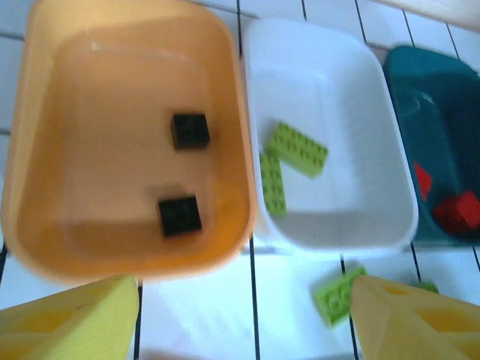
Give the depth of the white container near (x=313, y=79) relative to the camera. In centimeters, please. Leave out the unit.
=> 37.2
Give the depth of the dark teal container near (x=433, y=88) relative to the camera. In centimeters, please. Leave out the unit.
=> 41.4
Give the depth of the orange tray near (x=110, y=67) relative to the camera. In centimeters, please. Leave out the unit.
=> 29.2
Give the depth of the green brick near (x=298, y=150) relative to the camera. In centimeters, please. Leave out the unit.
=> 30.9
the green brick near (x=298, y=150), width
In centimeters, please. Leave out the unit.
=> 3.4
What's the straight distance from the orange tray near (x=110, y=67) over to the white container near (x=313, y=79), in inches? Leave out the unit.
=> 9.3
